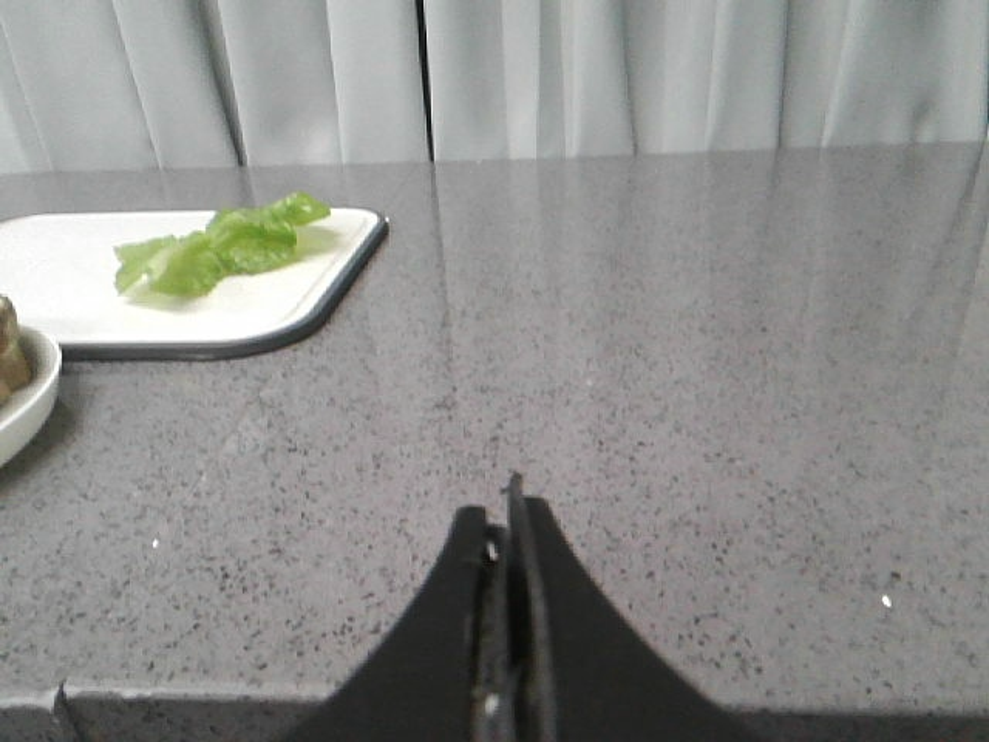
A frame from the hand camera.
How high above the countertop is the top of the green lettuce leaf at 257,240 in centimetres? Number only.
3.5
